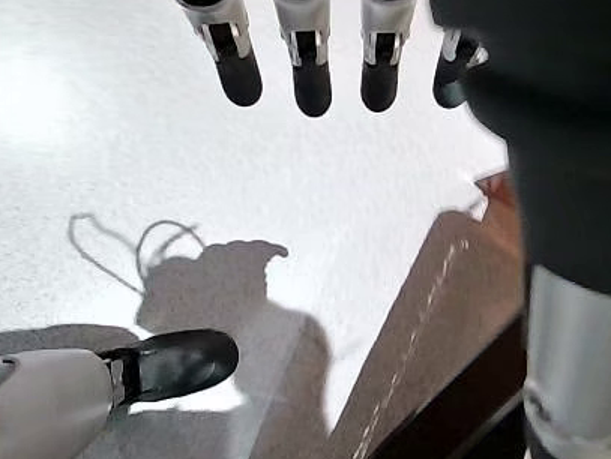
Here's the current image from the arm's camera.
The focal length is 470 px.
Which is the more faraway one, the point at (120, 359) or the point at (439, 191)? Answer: point at (439, 191)
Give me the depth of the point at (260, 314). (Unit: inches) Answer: 22.2
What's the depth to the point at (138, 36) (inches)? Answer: 24.0
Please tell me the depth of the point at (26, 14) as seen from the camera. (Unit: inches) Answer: 23.2
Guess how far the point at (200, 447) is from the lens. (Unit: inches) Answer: 20.6
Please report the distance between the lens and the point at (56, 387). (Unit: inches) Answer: 11.5
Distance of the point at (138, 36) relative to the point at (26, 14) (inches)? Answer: 5.1
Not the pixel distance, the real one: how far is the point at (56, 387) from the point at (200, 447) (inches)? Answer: 10.8
